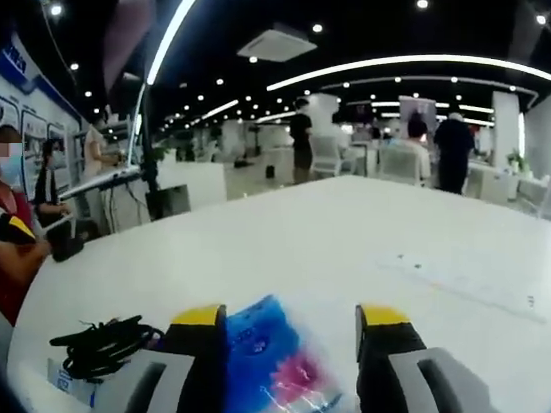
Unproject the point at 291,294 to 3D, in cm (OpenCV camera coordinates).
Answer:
(1.7, 9.7, 21.9)

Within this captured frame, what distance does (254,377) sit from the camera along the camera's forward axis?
0.308 ft

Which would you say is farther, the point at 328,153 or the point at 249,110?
the point at 249,110

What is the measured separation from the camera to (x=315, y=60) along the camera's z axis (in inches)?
144.52

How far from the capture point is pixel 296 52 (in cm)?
281.8

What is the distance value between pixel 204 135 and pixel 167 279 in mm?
5485

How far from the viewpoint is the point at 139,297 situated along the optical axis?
21.1 centimetres

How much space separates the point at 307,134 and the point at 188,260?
3265 millimetres

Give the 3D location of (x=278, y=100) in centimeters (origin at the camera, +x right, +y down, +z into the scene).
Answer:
(4.9, -287.6, 525.5)

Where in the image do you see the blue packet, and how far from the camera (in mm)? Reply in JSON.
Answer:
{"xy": [273, 364], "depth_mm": 101}

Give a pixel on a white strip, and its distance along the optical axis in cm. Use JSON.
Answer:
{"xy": [458, 279], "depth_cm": 18.6}

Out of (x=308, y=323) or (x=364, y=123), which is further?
(x=364, y=123)

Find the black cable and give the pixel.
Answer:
(98, 344)

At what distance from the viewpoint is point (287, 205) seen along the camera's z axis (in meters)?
0.537

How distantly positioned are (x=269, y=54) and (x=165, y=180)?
8.844ft

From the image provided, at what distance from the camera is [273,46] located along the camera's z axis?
8.452 ft

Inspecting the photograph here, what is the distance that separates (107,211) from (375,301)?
5.748 ft

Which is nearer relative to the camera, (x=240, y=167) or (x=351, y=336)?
(x=351, y=336)

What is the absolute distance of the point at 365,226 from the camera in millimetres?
378

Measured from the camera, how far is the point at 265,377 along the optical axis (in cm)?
9.4
